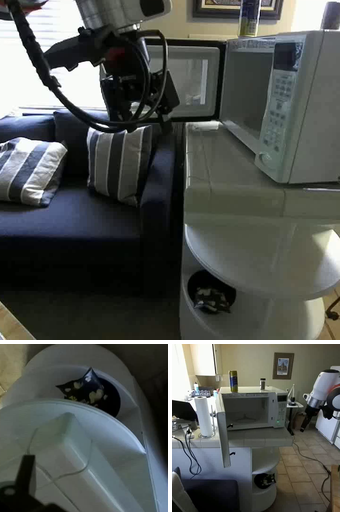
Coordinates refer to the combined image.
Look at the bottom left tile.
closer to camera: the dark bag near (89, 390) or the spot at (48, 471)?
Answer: The spot at (48, 471) is in front.
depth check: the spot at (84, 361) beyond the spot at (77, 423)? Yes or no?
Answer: yes
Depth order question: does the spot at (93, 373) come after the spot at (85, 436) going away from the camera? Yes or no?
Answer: yes
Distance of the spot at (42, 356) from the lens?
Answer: Its depth is about 110.1 cm.
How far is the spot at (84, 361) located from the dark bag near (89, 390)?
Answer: Around 13.1 cm.
